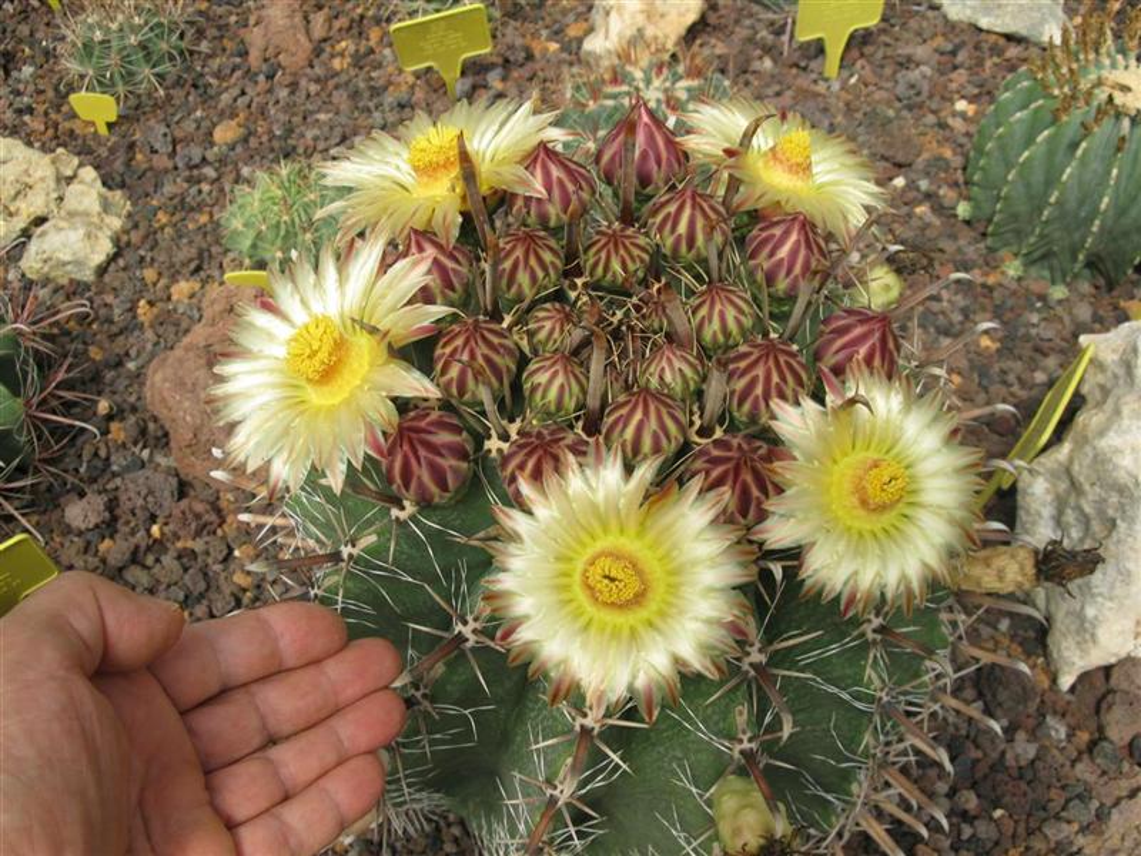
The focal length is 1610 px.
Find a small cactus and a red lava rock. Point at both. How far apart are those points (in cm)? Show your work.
Small cactus: at (278, 216), depth ≈ 92.7 cm
Red lava rock: at (194, 384), depth ≈ 89.7 cm
Offset across the image ≈ 10.6 cm
Depth offset = 92.7 - 89.7 = 3.0 cm
Total distance = √(offset across the image² + depth offset²) = √(10.6² + 3.0²) = 11.0 cm
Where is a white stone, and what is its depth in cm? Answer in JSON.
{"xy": [77, 233], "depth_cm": 100.4}
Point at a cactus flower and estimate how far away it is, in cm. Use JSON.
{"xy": [618, 582], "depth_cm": 57.1}
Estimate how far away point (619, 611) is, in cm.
57.6
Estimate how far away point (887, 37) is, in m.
1.072
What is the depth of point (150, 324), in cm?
98.4
